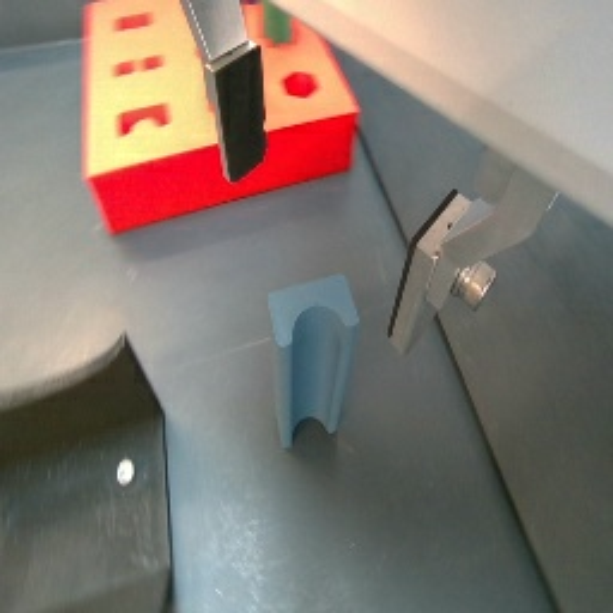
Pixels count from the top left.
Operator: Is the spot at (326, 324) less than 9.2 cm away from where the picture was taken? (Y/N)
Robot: N
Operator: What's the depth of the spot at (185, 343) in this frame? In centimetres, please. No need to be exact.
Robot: Depth: 28 cm.
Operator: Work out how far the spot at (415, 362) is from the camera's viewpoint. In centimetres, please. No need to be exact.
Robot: Close to 28 cm.
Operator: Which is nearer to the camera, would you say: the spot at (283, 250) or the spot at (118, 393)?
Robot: Looks like the spot at (118, 393).
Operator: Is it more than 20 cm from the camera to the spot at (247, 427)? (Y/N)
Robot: Y
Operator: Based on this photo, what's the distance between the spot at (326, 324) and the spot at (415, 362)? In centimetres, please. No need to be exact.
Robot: The distance is about 12 cm.
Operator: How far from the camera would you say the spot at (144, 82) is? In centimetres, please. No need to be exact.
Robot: Close to 34 cm.
